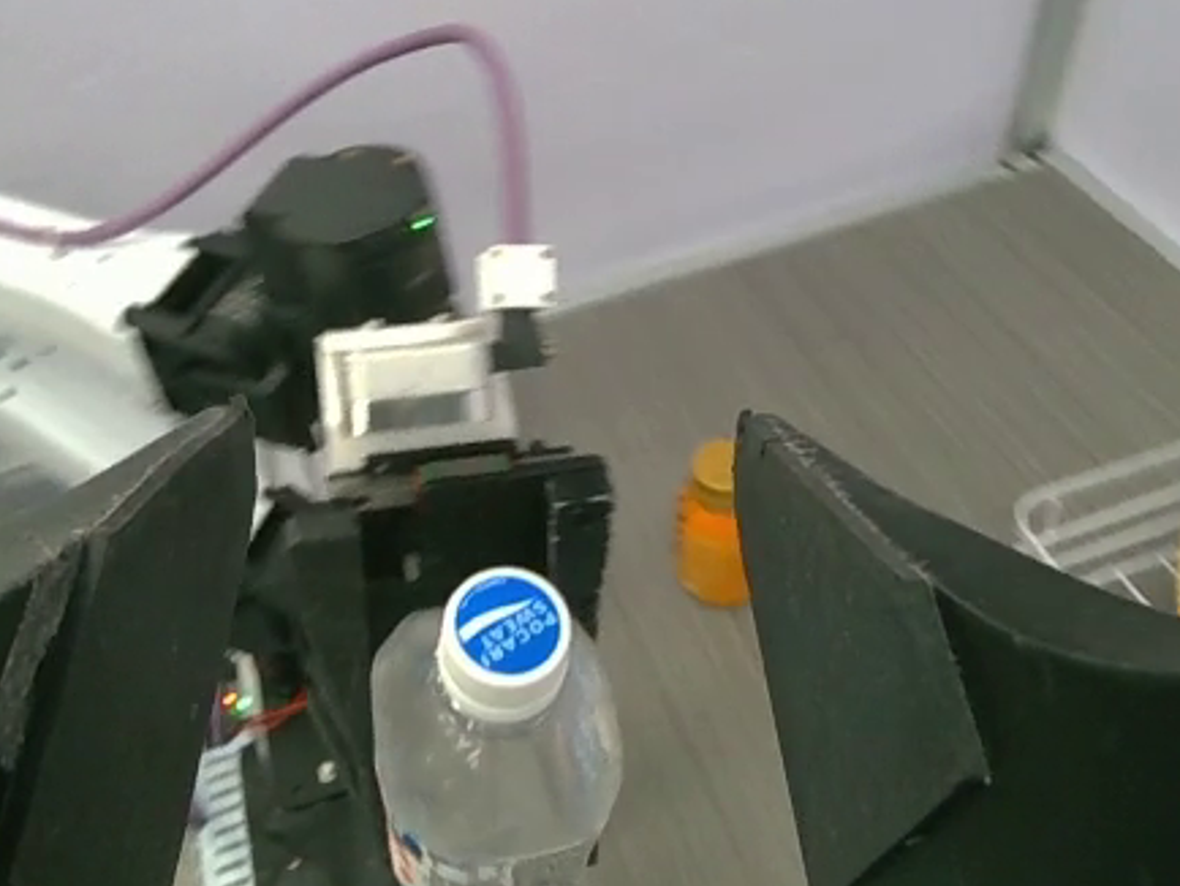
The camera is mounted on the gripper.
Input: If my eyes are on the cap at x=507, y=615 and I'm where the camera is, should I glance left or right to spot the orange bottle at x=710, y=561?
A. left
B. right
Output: B
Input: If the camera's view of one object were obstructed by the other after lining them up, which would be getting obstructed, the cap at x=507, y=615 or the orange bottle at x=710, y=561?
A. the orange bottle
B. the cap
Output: A
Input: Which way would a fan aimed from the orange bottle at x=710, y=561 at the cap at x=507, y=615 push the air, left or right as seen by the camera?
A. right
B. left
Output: B
